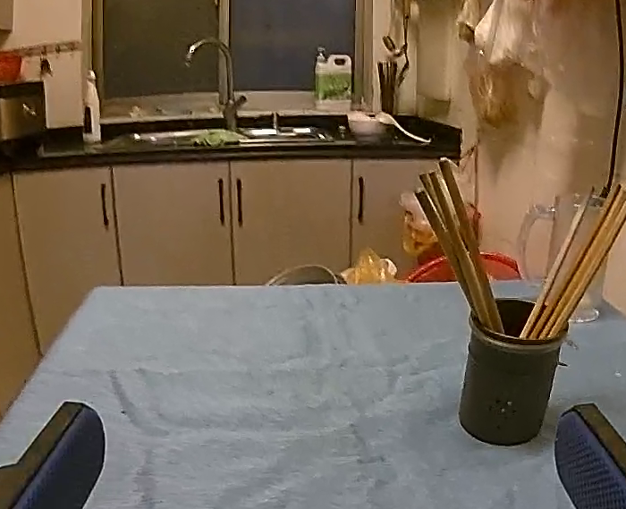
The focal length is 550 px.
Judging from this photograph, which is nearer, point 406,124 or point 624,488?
point 624,488

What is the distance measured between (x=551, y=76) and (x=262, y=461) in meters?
0.738

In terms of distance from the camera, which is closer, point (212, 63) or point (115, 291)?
point (115, 291)

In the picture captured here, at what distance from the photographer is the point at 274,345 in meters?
0.567

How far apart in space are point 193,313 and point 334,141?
109.0cm

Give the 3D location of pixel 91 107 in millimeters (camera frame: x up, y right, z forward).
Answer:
(514, -781, 1776)

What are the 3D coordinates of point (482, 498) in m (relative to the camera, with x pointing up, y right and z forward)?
(-0.171, 0.118, 0.344)

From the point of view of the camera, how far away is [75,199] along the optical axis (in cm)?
157.0

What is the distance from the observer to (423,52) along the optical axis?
5.958 feet

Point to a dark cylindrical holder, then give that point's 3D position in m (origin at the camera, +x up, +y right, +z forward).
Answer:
[511, 384], at (-0.098, 0.149, 0.386)

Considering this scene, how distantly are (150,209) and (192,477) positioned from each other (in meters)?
1.337

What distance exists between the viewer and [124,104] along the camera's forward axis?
2094 millimetres

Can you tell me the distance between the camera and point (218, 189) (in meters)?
1.604

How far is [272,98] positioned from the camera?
2117 mm

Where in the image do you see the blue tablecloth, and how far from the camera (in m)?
(291, 498), 0.350 m

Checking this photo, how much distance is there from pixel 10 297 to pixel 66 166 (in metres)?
0.444

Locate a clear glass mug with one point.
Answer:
(558, 229)

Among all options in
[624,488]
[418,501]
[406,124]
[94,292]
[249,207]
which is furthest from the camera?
[406,124]

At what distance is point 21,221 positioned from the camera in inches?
62.00

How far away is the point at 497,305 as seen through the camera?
442mm
